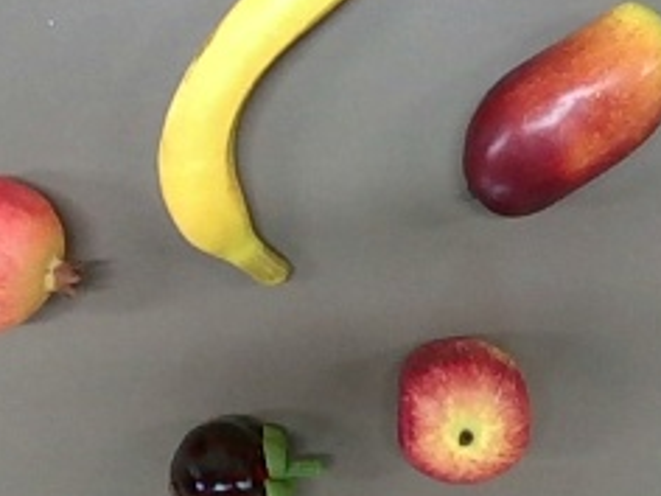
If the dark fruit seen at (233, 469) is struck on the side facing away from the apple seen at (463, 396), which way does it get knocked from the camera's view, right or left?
right
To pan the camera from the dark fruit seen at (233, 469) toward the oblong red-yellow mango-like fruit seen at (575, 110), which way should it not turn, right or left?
left
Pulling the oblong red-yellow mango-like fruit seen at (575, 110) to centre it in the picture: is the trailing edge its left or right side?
right
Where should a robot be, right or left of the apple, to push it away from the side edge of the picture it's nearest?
right
